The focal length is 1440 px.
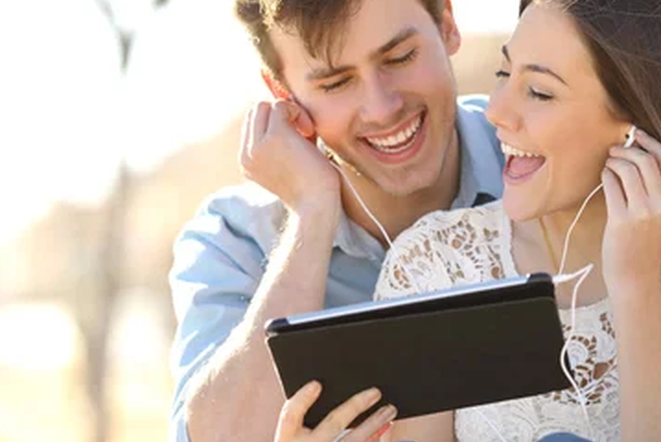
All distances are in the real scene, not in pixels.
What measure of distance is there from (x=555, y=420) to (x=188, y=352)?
0.92 m

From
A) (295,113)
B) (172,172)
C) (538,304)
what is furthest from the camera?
(172,172)

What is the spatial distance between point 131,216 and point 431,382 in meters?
8.17

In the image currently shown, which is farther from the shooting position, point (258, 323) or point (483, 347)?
point (258, 323)

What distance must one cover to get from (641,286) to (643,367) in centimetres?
16

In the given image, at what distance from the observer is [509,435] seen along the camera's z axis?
3.19 meters

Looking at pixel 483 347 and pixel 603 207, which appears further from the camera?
pixel 603 207

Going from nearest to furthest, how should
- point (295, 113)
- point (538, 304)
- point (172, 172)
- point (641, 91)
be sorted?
point (538, 304)
point (641, 91)
point (295, 113)
point (172, 172)

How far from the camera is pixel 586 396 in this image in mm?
3206

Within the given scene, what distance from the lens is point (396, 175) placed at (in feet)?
11.9

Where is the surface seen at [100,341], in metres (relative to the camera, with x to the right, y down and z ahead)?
(-1.83, 0.96, 11.45)

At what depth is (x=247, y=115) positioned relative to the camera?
3745 mm

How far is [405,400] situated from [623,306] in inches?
20.8

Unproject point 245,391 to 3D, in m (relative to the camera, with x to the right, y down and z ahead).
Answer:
(-0.19, 0.38, 3.23)

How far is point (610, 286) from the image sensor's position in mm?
2976

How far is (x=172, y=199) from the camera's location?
3008 cm

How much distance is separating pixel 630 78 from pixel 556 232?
17.2 inches

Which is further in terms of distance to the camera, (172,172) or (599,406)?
(172,172)

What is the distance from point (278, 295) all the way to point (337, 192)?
12.8 inches

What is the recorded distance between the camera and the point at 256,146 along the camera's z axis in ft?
11.7

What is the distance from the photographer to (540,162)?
311 cm

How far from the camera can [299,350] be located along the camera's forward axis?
262 cm

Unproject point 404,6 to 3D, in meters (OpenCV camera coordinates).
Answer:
(0.18, -0.54, 3.60)
